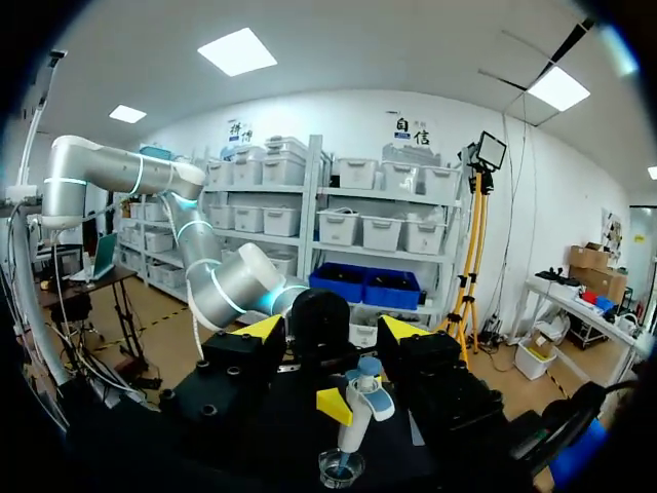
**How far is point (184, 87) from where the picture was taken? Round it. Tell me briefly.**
Estimated at 5 ft.

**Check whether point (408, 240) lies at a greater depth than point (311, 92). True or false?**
false

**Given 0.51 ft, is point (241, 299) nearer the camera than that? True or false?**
false

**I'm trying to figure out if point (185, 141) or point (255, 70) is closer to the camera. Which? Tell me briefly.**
Point (255, 70), it seems.

